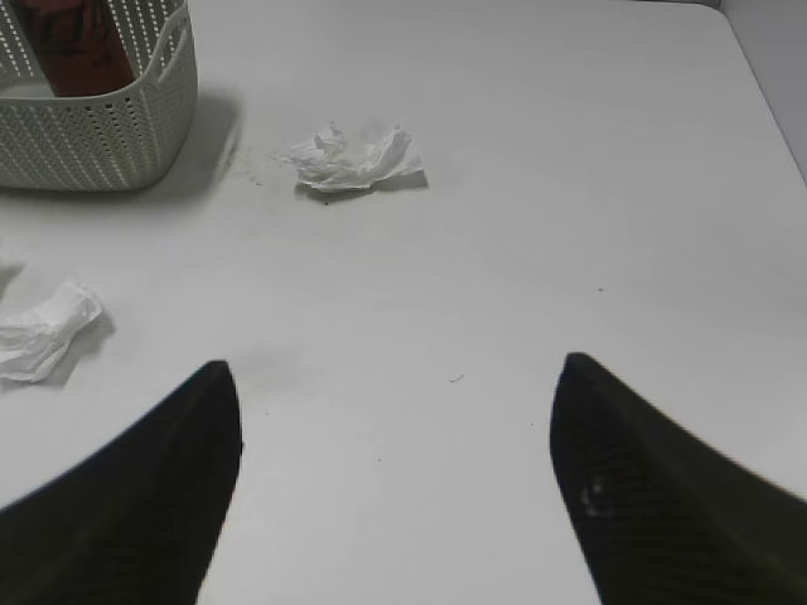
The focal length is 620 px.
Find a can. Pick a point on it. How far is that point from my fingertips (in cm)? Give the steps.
Where the fingertips would meet: pixel (400, 409), depth ≈ 12.1 cm
Can: pixel (76, 46), depth ≈ 39.3 cm
Forward = object depth − fingertip depth = 39.3 − 12.1 = 27.2 cm
Right of the fingertips ≈ -20.6 cm
Down from the fingertips ≈ -17.3 cm
Straight-line distance = √(forward² + right² + down²) = √(27.2² + (-20.6)² + (-17.3)²) = 38.3 cm
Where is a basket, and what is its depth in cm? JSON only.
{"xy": [102, 138], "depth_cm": 39.1}
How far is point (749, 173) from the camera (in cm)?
47.2
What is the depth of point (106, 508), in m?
0.07
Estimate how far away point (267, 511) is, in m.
0.32
